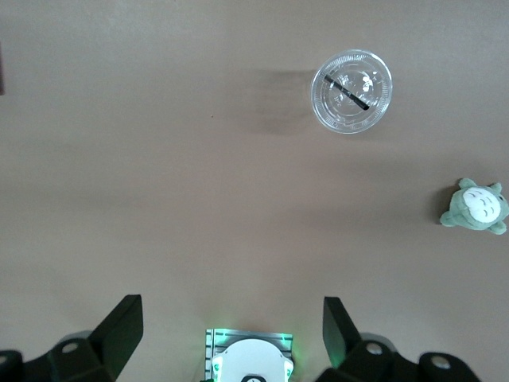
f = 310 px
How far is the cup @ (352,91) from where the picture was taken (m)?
0.380m
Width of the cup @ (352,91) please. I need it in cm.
9.8cm
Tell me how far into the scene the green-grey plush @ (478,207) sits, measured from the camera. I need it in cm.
50.7cm
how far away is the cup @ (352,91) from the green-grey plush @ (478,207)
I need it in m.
0.318m
